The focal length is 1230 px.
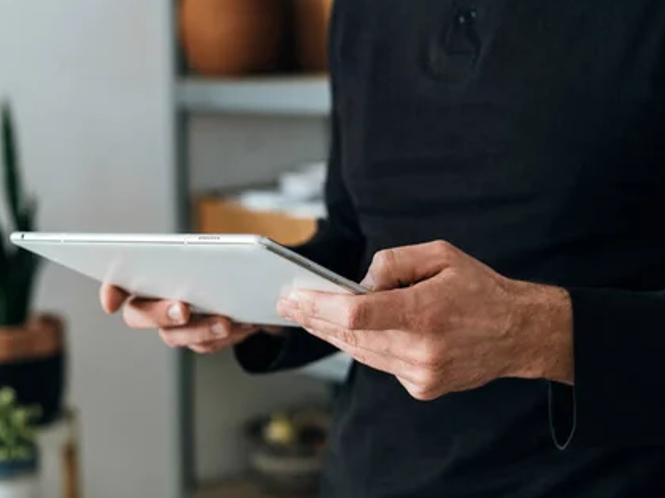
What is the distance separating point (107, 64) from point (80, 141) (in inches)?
6.0

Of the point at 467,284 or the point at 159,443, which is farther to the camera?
the point at 159,443

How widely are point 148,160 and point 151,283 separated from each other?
1307 mm

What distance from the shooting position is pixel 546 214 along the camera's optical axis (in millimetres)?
973

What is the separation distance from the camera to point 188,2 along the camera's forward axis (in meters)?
2.08

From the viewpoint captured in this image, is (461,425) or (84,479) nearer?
(461,425)

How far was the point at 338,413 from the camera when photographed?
3.90 ft

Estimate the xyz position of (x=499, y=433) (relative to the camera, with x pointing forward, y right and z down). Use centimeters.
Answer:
(99, 13, 15)

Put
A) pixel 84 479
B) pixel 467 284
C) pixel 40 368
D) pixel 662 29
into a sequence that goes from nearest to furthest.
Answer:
pixel 467 284
pixel 662 29
pixel 40 368
pixel 84 479

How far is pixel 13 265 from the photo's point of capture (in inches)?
74.7

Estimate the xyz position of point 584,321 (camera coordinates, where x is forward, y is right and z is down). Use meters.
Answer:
(0.82, 0.17, 0.05)

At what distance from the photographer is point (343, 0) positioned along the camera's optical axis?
3.99 ft

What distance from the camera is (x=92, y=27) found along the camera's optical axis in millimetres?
2191

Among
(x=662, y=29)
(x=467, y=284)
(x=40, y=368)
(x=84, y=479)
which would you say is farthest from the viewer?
(x=84, y=479)

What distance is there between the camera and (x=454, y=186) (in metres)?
1.03

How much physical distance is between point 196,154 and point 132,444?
0.56 m

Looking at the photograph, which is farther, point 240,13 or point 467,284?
point 240,13

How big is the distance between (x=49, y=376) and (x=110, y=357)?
0.36 m

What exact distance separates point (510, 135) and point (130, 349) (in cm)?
143

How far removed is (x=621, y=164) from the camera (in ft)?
3.11

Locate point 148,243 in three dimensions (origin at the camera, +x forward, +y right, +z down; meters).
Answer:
(0.84, -0.13, 0.00)

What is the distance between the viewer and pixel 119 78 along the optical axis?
7.33ft

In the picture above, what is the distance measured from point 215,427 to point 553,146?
4.99 ft
